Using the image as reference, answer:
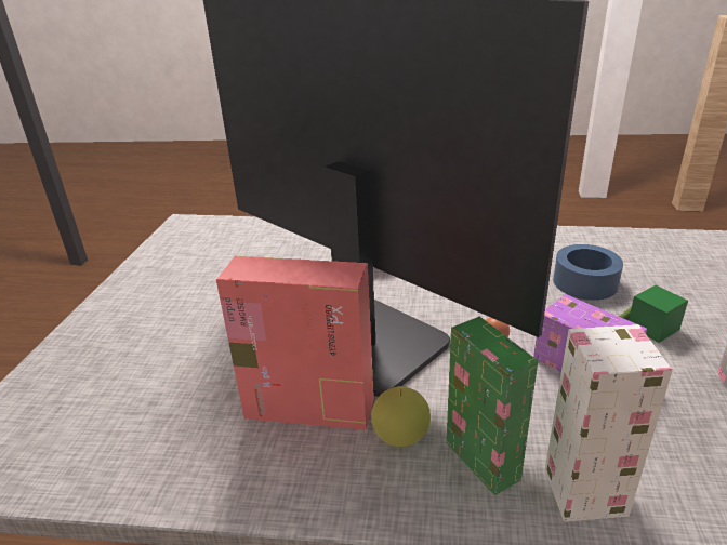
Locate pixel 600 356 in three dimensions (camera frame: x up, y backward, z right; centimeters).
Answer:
(-7.6, -50.8, 21.5)

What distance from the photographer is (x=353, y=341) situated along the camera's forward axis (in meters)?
0.650

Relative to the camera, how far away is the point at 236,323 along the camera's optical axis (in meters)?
0.668

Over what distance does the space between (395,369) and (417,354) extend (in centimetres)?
4.5

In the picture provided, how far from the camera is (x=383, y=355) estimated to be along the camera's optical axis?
82.9 cm

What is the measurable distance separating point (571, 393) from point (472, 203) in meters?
0.224

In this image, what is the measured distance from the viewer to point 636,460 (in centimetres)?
54.5

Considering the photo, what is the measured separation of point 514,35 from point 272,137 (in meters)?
0.413

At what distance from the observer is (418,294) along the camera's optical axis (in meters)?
0.981

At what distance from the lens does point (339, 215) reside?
2.465 feet

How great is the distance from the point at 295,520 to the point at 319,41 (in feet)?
1.779

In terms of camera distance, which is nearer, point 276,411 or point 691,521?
point 691,521

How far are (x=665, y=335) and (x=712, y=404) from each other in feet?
0.463

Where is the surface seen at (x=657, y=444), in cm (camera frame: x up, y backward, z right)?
(-20.8, -66.9, 35.4)

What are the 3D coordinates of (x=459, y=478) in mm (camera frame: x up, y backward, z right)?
(-234, -646, 109)

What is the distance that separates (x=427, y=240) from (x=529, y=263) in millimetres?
138

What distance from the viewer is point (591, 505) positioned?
1.894ft

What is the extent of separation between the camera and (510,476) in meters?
0.621

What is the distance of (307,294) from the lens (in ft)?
2.062
